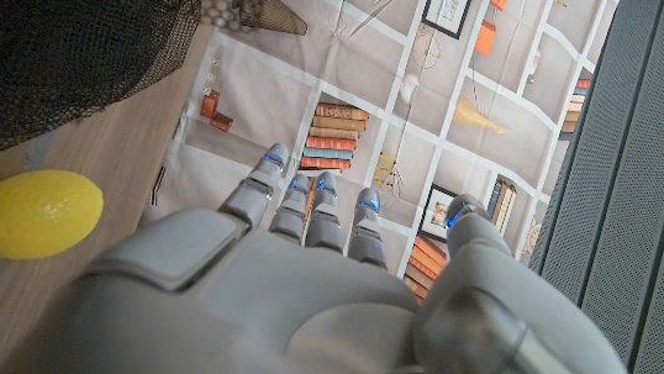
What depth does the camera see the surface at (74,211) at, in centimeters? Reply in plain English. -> From the viewpoint of this photo, the surface at (74,211) is 21.9 cm away.
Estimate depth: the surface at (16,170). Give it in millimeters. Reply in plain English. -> The surface at (16,170) lies at roughly 219 mm from the camera.
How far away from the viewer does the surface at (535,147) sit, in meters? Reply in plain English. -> Looking through the camera, the surface at (535,147) is about 0.662 m away.
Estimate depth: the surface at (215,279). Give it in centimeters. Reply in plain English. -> The distance between the lens and the surface at (215,279) is 6.2 cm.
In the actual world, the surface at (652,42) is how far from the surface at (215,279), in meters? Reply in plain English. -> As the crow flies, the surface at (652,42) to the surface at (215,279) is 1.964 m.
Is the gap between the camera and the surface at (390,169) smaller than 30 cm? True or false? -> False
